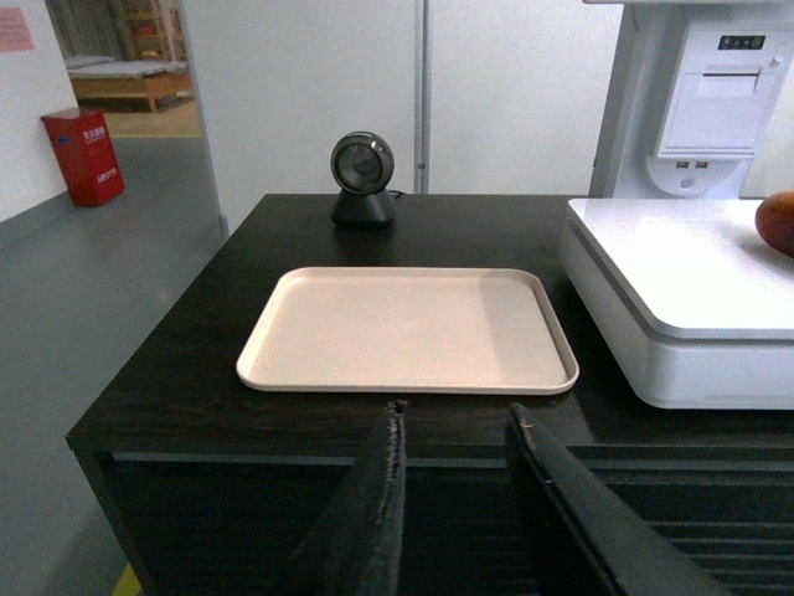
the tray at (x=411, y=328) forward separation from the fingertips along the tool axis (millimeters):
357
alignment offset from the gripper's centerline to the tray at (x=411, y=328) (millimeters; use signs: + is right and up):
-5, -208
